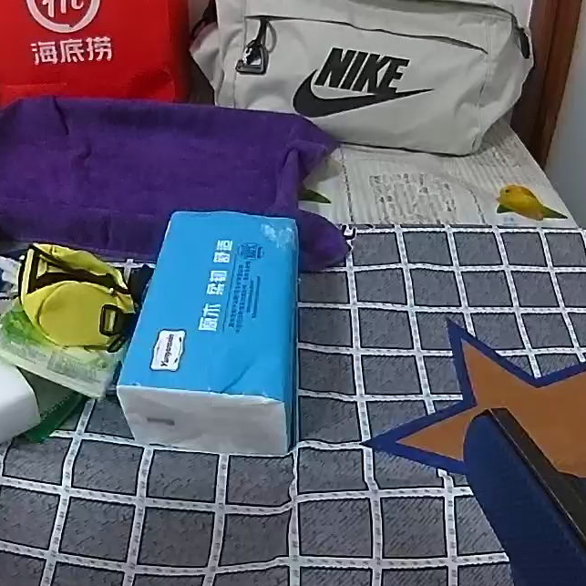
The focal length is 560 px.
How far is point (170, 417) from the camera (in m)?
0.291
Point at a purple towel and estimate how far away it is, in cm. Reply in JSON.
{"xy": [80, 173], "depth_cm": 53.7}
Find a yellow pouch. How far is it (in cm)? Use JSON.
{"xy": [76, 296], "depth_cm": 32.5}
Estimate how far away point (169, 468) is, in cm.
29.4
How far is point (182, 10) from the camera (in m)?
0.607
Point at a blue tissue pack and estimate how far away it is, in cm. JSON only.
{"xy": [207, 378], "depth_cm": 28.0}
